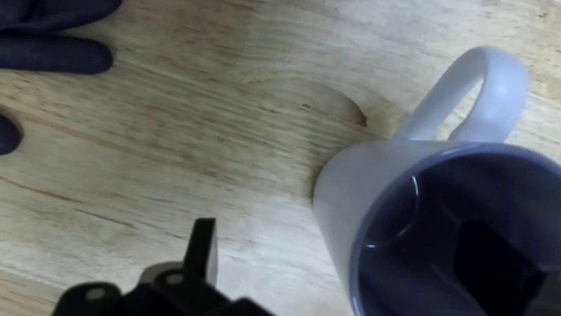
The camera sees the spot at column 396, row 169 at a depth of 15 centimeters.
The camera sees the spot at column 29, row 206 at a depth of 26 centimeters.
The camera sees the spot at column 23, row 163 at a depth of 26 centimeters.
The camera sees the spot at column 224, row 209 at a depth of 27 centimeters.
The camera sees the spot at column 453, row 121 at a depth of 27 centimeters.
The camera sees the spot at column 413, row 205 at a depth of 27 centimeters.
